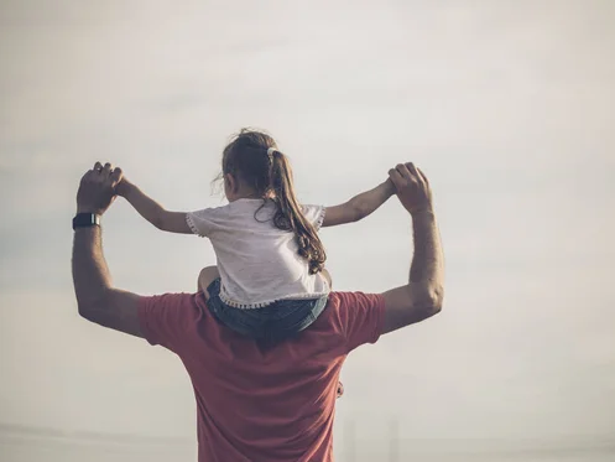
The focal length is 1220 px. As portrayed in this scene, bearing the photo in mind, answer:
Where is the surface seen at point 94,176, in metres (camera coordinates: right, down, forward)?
(-0.72, -0.18, 4.12)

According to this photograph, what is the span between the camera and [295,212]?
393 cm

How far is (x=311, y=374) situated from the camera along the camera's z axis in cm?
388

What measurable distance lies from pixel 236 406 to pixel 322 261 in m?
0.54

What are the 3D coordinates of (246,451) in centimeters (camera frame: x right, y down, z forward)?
(-19, 69, 383)

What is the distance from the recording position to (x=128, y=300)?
3881mm

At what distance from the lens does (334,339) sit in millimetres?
3871

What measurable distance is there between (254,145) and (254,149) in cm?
2

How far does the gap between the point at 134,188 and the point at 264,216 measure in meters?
0.53

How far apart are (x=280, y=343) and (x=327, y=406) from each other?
26cm

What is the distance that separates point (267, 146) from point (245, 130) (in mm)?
125

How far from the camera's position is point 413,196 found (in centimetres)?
415

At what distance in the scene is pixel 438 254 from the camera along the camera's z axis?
13.3 feet

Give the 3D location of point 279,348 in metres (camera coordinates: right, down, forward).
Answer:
(-0.09, 0.37, 3.87)

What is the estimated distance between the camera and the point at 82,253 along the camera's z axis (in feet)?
12.9

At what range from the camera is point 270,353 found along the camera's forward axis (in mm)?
3871

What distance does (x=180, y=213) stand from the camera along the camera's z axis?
3.97m

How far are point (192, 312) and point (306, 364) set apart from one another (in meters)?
0.40
